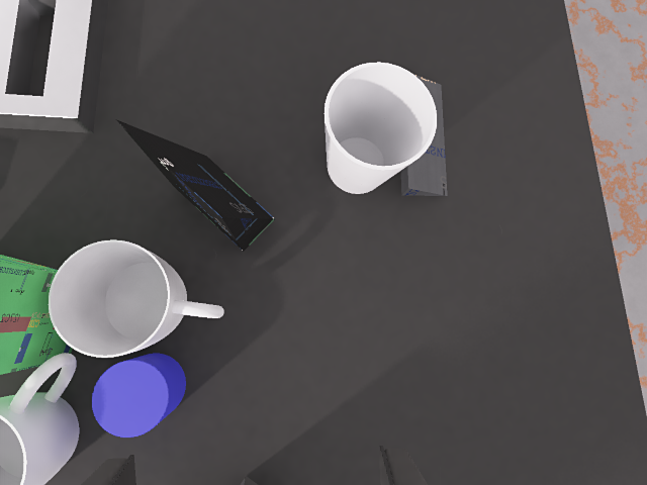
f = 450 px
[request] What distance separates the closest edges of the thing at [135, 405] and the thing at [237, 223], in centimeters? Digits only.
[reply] 11.2
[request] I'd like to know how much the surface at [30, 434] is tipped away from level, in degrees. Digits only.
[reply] 90
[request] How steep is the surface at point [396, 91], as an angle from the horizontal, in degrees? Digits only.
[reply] 83
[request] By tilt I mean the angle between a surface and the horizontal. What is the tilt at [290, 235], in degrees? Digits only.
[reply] 0
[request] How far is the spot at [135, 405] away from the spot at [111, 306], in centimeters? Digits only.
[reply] 10.3
